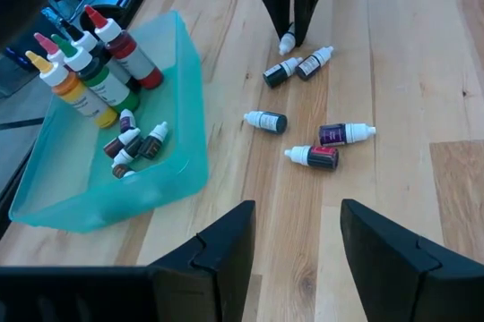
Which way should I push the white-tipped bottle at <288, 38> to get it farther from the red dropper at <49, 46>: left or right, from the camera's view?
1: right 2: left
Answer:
1: right
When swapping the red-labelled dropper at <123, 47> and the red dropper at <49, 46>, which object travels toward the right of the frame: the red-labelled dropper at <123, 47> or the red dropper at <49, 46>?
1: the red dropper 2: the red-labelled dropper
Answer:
1: the red dropper
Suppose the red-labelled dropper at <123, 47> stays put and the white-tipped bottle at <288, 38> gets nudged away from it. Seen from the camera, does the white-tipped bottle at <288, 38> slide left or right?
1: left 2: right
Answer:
2: right
